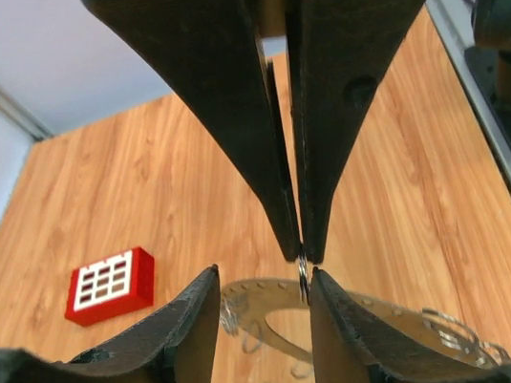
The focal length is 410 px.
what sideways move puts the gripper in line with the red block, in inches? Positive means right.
-6.8
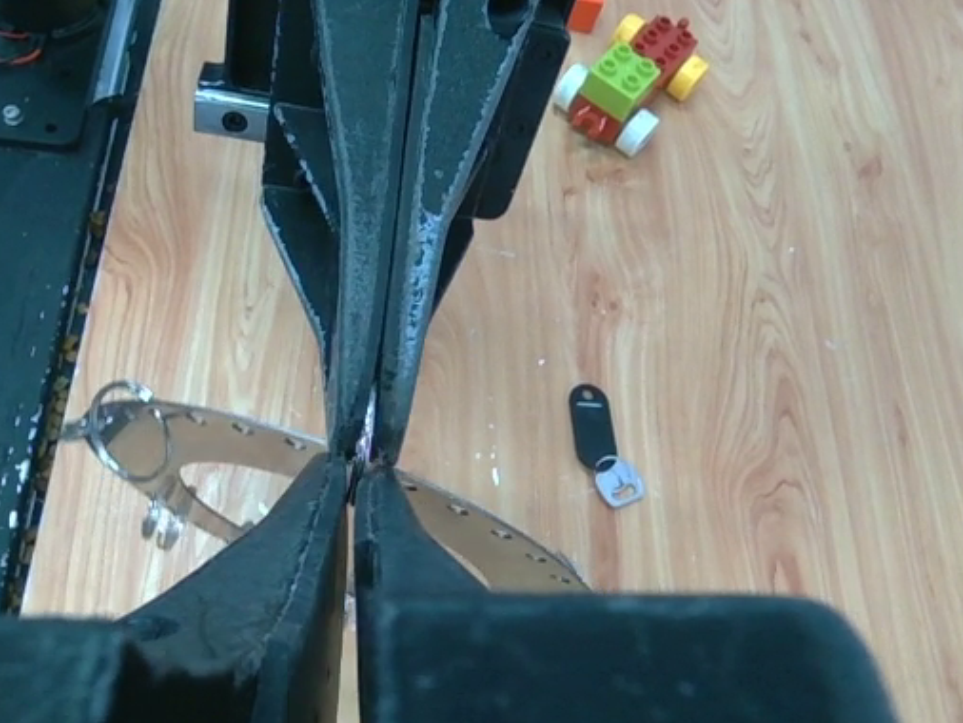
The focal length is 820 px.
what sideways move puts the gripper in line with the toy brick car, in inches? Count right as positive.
6.1
